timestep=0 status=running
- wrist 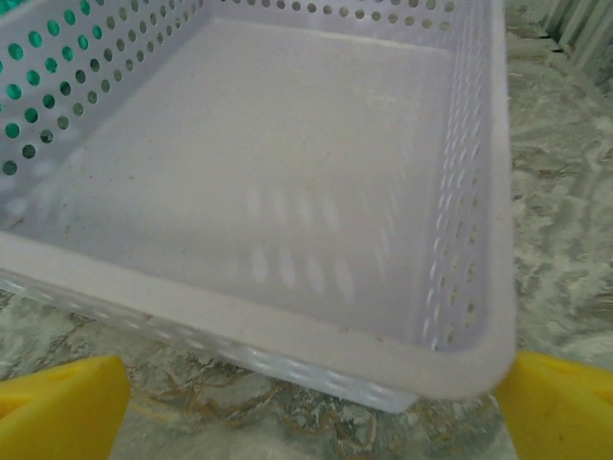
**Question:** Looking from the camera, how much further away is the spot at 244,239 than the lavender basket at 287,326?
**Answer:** 111 mm

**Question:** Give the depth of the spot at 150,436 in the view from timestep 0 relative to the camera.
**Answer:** 149 mm

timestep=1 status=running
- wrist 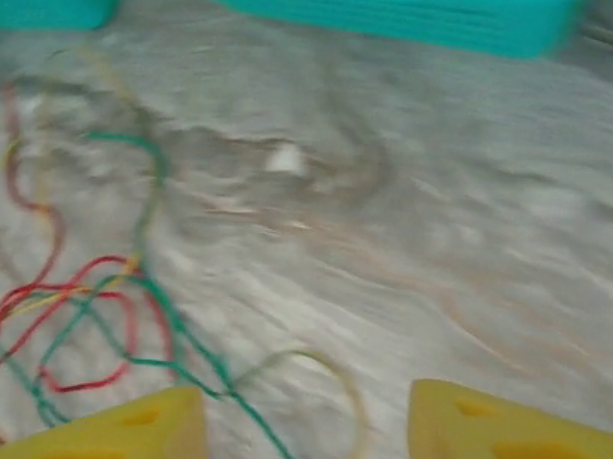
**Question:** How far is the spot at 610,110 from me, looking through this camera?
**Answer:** 246 mm

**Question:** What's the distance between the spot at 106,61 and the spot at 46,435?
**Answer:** 359 mm

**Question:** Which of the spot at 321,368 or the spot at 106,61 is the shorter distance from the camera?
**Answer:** The spot at 321,368

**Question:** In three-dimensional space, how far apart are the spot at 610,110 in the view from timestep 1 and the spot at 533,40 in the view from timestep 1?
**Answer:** 45 mm

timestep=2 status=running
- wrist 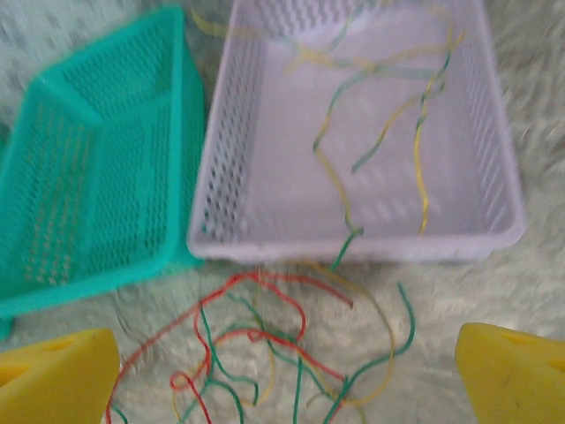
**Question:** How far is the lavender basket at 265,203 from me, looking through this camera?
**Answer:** 383 mm

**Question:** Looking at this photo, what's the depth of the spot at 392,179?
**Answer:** 340 mm

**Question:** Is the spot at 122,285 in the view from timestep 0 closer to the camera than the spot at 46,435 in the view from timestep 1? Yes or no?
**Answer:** No

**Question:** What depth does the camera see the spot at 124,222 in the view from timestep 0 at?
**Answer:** 212 mm

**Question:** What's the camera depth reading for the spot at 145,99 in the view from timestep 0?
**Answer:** 285 mm

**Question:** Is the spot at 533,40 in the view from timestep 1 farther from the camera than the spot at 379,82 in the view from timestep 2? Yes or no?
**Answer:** No

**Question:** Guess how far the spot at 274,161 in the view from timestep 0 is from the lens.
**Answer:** 243 mm

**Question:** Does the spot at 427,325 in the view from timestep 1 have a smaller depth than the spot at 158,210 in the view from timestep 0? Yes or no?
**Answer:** No

